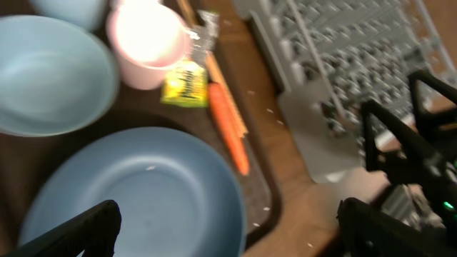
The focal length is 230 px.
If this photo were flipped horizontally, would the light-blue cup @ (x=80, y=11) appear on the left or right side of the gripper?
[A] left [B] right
B
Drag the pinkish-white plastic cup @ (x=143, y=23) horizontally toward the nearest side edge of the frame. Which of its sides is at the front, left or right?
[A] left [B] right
A
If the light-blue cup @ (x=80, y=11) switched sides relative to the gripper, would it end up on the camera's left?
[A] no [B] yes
A
